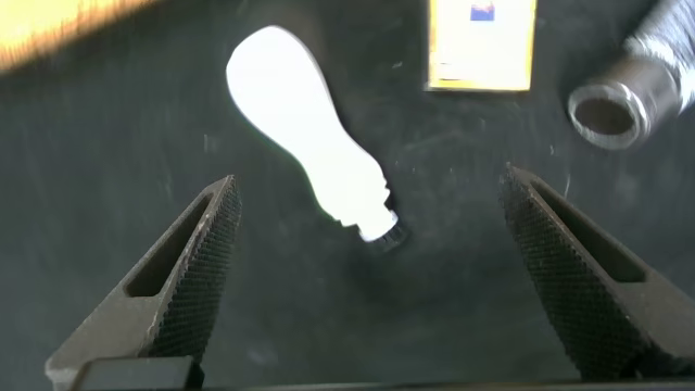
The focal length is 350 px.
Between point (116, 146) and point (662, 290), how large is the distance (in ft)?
0.891

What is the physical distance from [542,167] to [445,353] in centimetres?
14.6

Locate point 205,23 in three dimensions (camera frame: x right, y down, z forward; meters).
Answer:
(-0.088, -0.111, 0.226)

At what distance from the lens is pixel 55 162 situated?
8.93 inches

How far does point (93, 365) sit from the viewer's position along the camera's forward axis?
0.060 meters

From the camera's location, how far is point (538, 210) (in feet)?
0.307

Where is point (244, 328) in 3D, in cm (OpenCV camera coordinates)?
(-6.5, 9.1, 23.6)

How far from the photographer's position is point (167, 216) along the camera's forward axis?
0.234m

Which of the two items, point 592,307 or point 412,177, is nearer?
point 592,307

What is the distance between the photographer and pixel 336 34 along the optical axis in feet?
0.741

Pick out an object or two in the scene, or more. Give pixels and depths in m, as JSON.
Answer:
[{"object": "flat cream box", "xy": [481, 43], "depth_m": 0.213}, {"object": "black cap", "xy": [388, 238], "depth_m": 0.232}]

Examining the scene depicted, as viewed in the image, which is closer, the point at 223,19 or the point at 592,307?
the point at 592,307

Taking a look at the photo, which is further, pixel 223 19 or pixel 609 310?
pixel 223 19

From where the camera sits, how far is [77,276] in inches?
9.05

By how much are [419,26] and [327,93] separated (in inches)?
2.99

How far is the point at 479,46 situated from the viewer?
213 millimetres

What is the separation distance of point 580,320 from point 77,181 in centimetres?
27.4

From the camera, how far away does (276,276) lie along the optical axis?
0.767 ft
